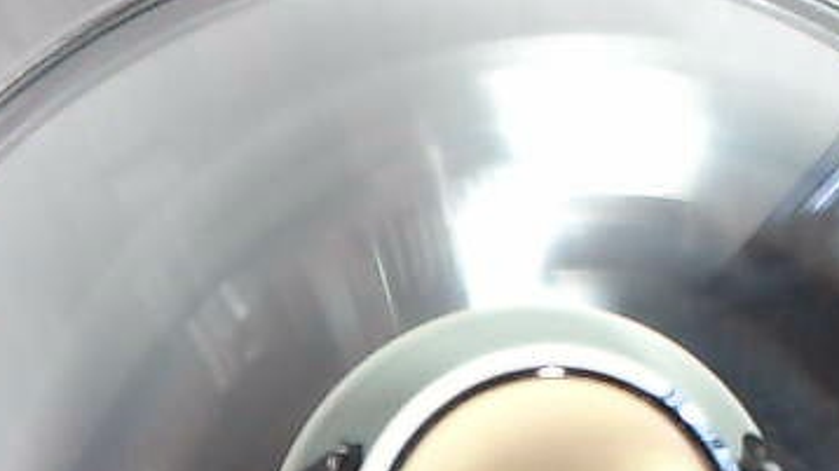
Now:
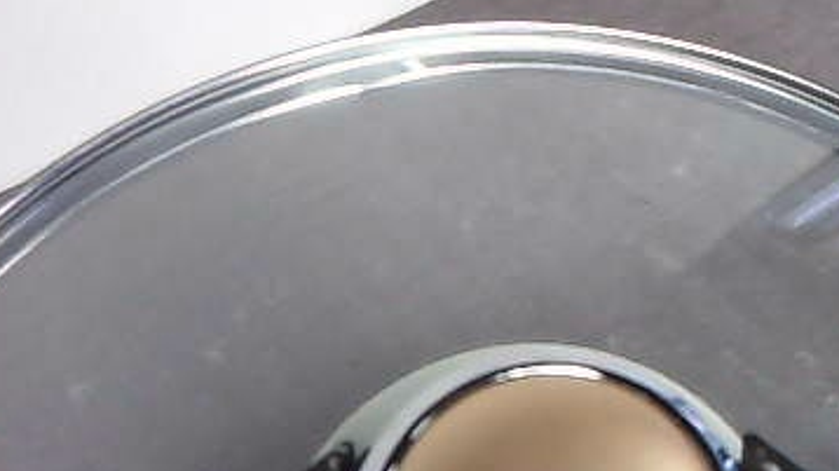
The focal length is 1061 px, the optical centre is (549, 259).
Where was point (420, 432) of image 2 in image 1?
moved
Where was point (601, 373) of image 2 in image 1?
moved
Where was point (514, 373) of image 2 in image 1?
moved
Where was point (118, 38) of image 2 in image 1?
out of view
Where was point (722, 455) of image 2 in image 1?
on the gripper
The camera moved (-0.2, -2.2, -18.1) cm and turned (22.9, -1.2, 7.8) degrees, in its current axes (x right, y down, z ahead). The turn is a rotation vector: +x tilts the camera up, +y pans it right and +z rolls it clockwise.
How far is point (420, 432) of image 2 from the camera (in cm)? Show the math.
Same point in image 1: it moved, so can't triangulate
Estimated depth ~ 10.8 cm
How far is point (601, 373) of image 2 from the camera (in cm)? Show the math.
Same point in image 1: it moved, so can't triangulate
Estimated depth ~ 11.1 cm
